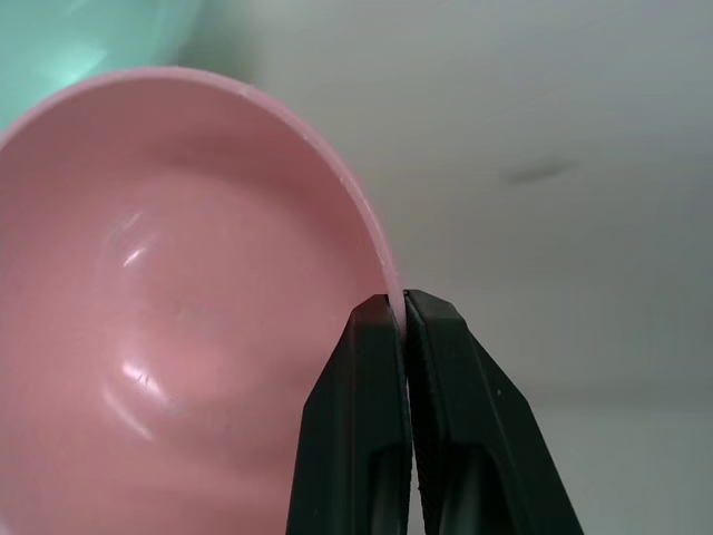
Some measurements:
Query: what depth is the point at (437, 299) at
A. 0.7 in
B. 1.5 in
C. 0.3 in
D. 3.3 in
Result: D
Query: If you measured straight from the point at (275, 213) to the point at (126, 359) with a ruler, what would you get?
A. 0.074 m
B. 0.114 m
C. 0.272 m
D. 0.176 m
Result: A
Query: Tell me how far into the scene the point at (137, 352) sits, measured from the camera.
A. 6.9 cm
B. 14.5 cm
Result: B
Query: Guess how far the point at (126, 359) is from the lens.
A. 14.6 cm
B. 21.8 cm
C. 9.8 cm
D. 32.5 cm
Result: A
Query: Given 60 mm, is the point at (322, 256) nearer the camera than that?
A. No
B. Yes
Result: A
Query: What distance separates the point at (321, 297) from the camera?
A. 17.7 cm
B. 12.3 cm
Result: B
